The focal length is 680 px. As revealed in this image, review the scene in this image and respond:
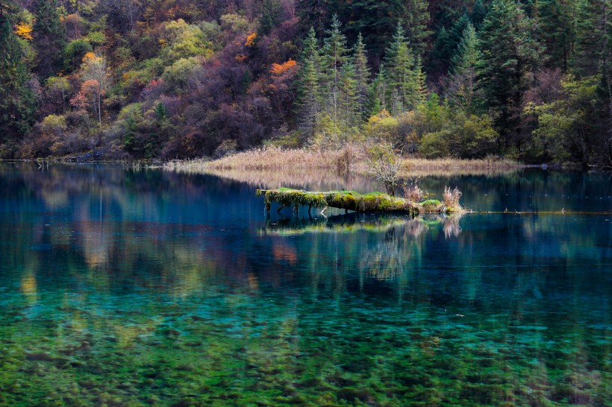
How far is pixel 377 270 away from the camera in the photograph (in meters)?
17.8

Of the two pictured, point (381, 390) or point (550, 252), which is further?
point (550, 252)

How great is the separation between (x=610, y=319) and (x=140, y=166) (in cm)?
7137

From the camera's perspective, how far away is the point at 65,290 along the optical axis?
1538 cm

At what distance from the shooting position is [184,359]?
10508 millimetres

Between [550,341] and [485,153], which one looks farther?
[485,153]

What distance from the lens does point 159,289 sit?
50.5 feet

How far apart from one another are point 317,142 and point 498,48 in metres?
19.5

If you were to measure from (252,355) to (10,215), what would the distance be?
2350 centimetres

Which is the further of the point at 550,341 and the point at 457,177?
the point at 457,177

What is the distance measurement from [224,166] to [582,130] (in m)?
34.1

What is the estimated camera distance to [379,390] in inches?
364

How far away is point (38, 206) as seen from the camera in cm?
3475

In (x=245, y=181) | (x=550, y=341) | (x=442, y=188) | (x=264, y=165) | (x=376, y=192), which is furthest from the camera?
(x=264, y=165)

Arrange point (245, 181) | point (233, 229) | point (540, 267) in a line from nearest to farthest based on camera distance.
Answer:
point (540, 267)
point (233, 229)
point (245, 181)

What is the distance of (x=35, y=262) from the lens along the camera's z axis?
18.8 metres

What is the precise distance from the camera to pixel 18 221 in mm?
28344

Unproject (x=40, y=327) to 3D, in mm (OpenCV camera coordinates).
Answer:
(-4843, 2268, 12352)

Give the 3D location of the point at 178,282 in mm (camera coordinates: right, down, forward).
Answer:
(-3053, 1896, 16141)

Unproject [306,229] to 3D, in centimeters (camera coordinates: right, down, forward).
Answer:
(1, 99, 2597)

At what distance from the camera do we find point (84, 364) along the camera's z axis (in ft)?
34.0

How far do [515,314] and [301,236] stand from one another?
1153 centimetres

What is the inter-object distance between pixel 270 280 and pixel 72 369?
22.6 feet
